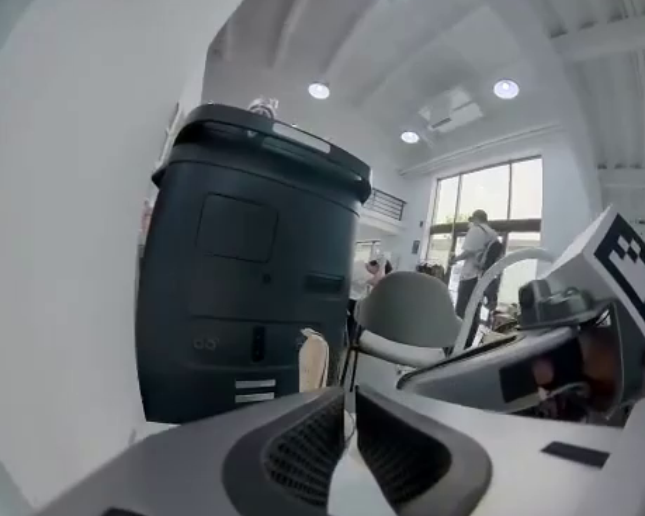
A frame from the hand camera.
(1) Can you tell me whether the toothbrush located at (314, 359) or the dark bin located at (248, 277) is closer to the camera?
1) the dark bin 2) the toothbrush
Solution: 2
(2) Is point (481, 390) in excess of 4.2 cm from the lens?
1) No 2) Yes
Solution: 2
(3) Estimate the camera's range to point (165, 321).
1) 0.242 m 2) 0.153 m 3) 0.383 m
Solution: 3
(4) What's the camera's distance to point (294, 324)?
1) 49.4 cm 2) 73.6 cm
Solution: 1
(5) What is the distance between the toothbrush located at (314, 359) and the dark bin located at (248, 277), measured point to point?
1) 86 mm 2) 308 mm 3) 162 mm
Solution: 2
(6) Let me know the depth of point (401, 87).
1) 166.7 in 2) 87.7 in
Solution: 1
